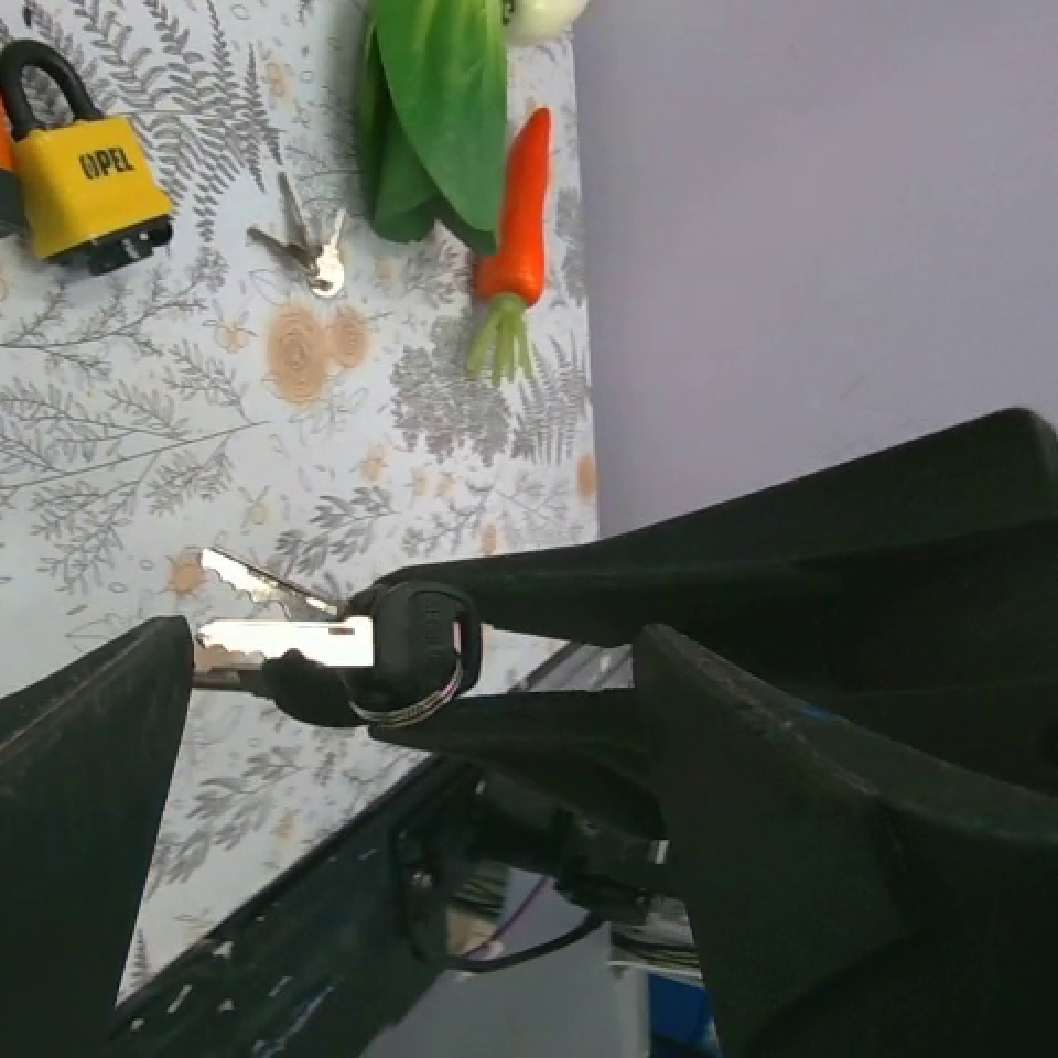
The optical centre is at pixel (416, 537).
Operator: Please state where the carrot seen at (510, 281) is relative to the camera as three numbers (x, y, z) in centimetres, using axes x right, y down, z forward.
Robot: (5.6, -15.3, 51.7)
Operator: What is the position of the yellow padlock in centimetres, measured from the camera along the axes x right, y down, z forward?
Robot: (-10.2, -10.7, 27.1)
